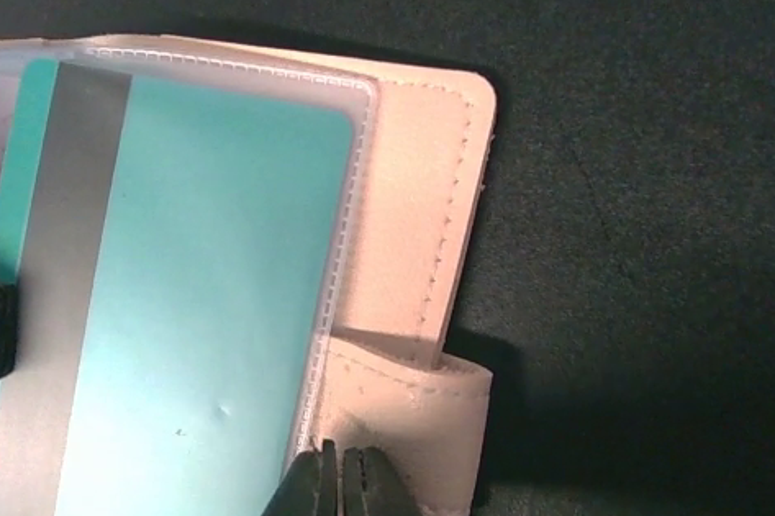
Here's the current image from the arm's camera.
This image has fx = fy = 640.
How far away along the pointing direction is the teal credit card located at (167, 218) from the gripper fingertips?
0.022 m
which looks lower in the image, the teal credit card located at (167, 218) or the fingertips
the fingertips
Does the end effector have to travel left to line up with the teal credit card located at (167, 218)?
yep
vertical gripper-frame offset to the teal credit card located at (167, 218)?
up by 0.033 m
